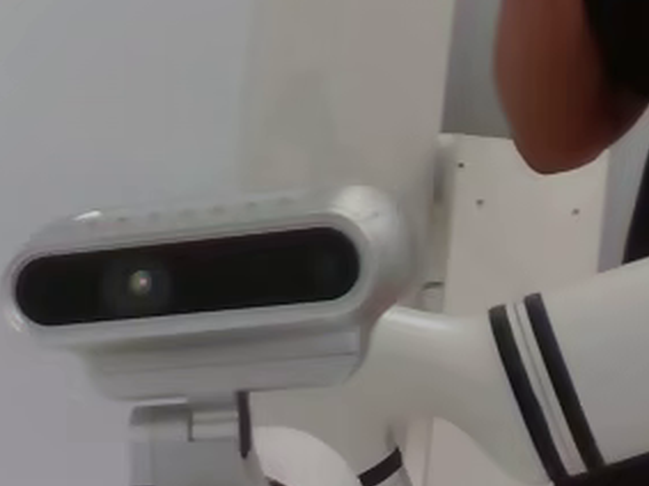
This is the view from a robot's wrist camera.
viewer distance to the point at <74, 88> (m) = 0.656
direct distance the point at <47, 182>–the point at <241, 92> (m) = 0.103
nearer item, the point at <239, 159> vs the point at <540, 251> = point at <239, 159>
